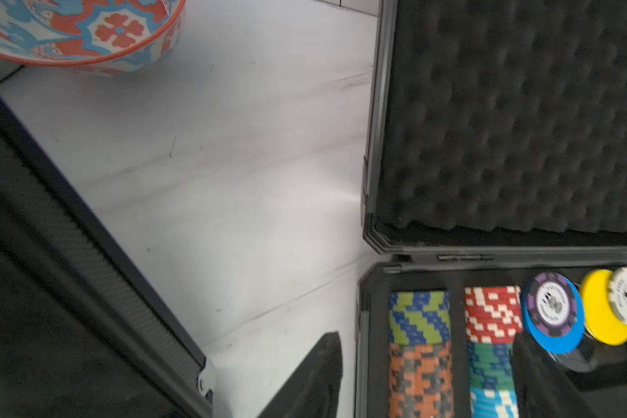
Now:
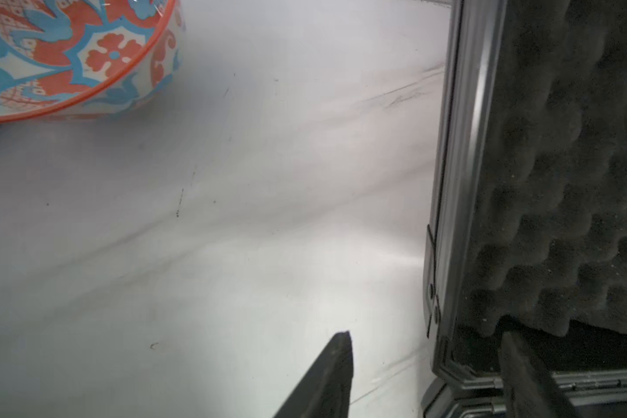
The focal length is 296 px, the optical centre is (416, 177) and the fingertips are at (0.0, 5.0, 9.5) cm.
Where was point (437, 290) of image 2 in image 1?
[367, 192]
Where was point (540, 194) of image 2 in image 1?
[431, 135]
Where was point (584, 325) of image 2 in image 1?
[465, 228]
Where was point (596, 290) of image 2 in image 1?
[470, 201]
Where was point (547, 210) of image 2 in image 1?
[436, 146]
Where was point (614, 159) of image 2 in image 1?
[472, 116]
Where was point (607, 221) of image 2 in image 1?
[471, 156]
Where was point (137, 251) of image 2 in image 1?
[137, 180]
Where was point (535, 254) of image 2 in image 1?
[430, 172]
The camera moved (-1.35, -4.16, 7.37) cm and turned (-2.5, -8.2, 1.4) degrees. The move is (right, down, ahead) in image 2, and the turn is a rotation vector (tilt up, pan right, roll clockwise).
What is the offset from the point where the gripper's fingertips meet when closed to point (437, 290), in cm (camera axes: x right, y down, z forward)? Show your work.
Same point in image 1: (367, 192)
Lens distortion: small
Corrected for the turn = (367, 192) rotated by (2.5, 8.2, -1.4) degrees = (410, 180)
Disparity in y = 180 - 290 = -110 px
Pixels from centre = 180 - 177 = 3 px
Depth = (focal length * move down - pixels from centre * move ahead) / disparity = (296 * (-4.16) - 3 * 7.37) / (-110) = (-1231.36 - 22.11) / (-110) = -1253.47 / (-110) = 11.4 cm
Right of the camera: about 0.8 cm
Down from the camera: about 4.1 cm
Offset = (right, down, depth) - fingertips = (0.8, 4.1, 11.4) - (0.0, 5.0, 9.5) = (0.8, -0.9, 1.9) cm
Is that point where the fingertips would close? no
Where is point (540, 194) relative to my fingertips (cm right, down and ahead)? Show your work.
Same point in image 1: (431, 135)
Lens distortion: small, but non-square pixels can throw off triangulation
Estimated depth: about 12.0 cm
Right of the camera = (x - centre x) * depth / focal length = (540 - 416) * 12.0 / 296 = 5.0 cm
Down from the camera = (y - centre y) * depth / focal length = (194 - 177) * 12.0 / 296 = 0.7 cm
Offset = (right, down, depth) - fingertips = (5.0, 0.7, 12.0) - (0.0, 5.0, 9.5) = (5.0, -4.3, 2.5) cm
Is that point where the fingertips would close? no
